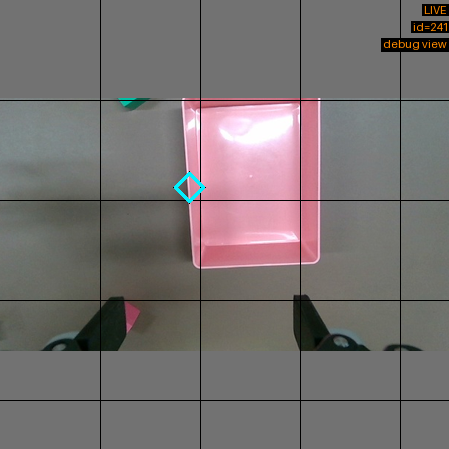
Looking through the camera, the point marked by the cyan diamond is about 53cm away.
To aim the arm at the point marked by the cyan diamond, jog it 6cm left and 3cm up.
